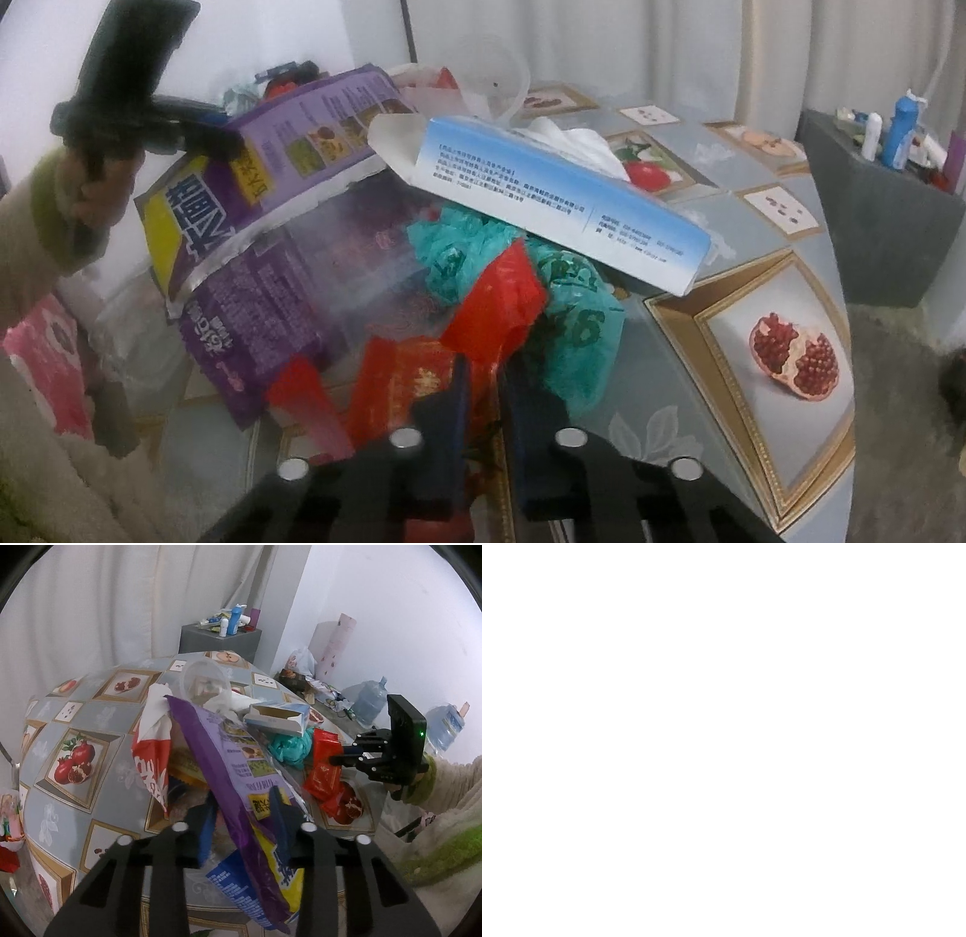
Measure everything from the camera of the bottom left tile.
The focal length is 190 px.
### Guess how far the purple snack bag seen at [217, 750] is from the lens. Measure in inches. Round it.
roughly 5 inches

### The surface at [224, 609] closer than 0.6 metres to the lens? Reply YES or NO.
NO

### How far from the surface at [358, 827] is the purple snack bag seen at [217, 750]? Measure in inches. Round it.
roughly 10 inches

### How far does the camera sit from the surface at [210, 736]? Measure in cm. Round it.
roughly 13 centimetres

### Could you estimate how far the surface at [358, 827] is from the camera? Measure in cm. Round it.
roughly 22 centimetres

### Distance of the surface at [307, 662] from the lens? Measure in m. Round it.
roughly 1.46 metres

